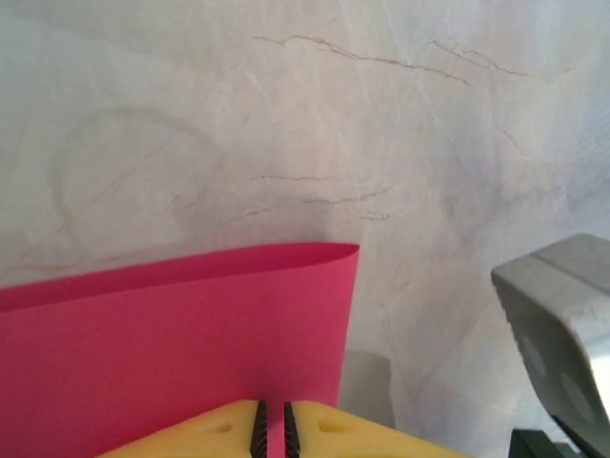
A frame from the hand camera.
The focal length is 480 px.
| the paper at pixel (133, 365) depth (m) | 0.08 |
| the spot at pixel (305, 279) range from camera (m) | 0.10 |
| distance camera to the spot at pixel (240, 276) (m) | 0.09 |
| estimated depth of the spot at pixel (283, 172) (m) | 0.10 |
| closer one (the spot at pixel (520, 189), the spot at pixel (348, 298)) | spot at pixel (348, 298) |
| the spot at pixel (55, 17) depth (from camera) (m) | 0.06 |
